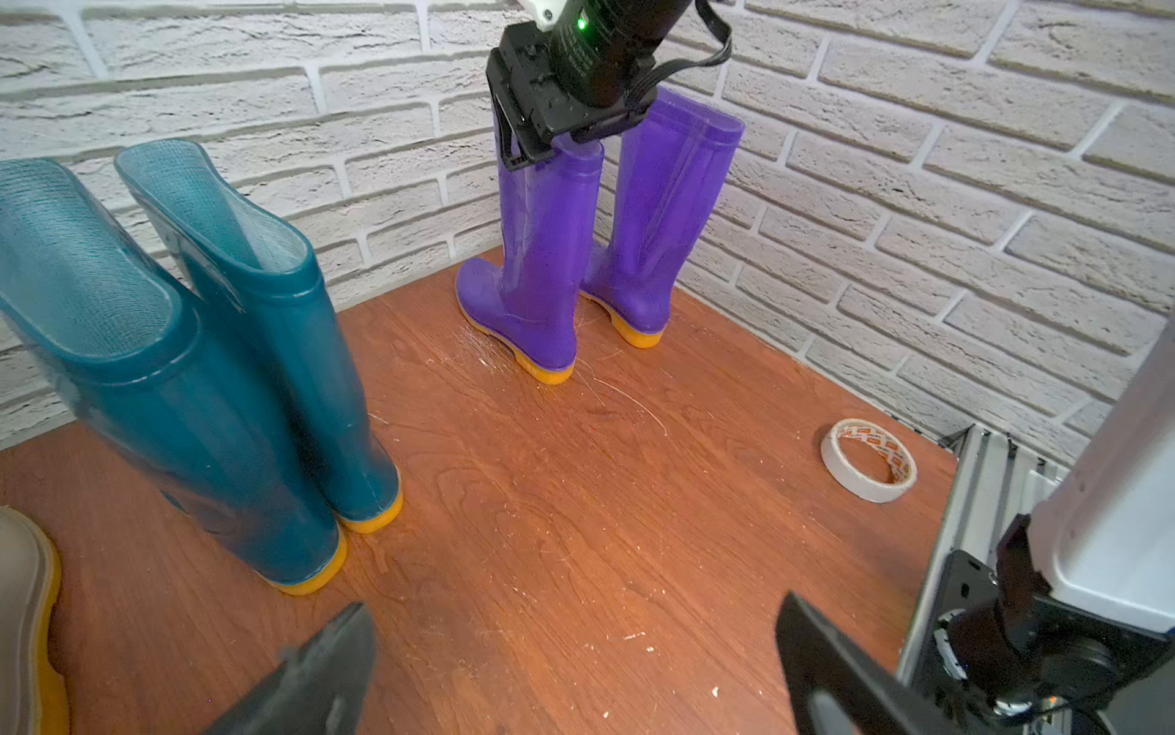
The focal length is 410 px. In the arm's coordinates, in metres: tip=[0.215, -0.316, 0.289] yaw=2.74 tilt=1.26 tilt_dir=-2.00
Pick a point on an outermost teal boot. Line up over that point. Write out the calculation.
Outermost teal boot: pixel (246, 261)
Spot straight below the gripper: below the picture
Offset right in the picture ≈ -0.164 m
Offset up in the picture ≈ 0.152 m
Picture right, in the arm's axes = (cos(yaw), sin(yaw)) = (cos(2.74), sin(2.74)) = (-0.920, 0.391)
Picture up, in the arm's axes = (-sin(yaw), cos(yaw)) = (-0.391, -0.920)
Move = offset right × picture right + offset up × picture up = -0.164 × (-0.920, 0.391) + 0.152 × (-0.391, -0.920) = (0.091, -0.204) m
New position = tip + move = (0.215, -0.316) + (0.091, -0.204) = (0.306, -0.520) m
Distance to move = √(0.091² + (-0.204)²) = 0.223 m
Lined up before moving (within 0.02 m)? 0.223 ≥ 0.02, so no
